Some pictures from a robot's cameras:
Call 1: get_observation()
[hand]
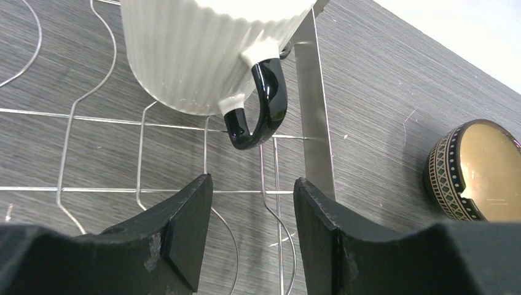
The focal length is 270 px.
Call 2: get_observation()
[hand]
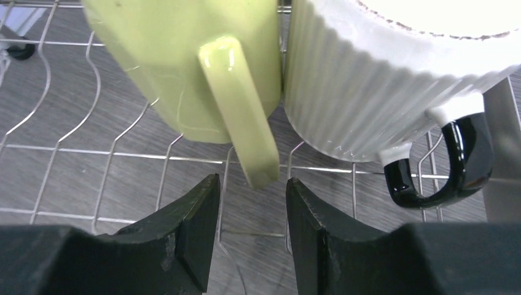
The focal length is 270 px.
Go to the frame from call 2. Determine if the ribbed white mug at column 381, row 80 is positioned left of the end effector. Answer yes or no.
No

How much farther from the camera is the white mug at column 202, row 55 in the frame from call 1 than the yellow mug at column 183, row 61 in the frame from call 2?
23 millimetres

